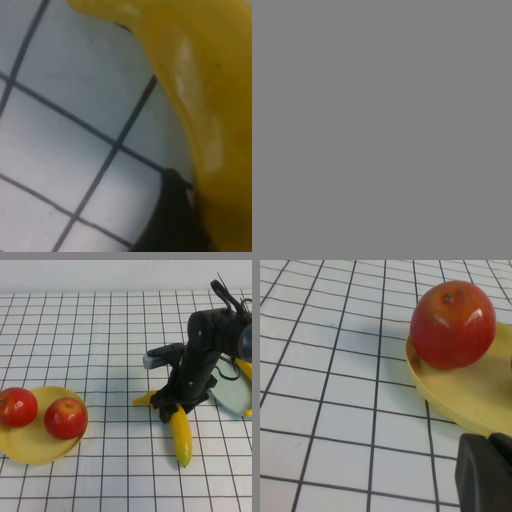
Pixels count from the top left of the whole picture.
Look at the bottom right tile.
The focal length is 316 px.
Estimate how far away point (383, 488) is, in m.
0.23
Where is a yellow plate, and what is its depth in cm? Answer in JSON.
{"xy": [470, 397], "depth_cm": 30.8}
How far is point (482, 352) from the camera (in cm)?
29.7
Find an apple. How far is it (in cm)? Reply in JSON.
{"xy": [453, 317], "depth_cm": 27.9}
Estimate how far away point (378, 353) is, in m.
0.34
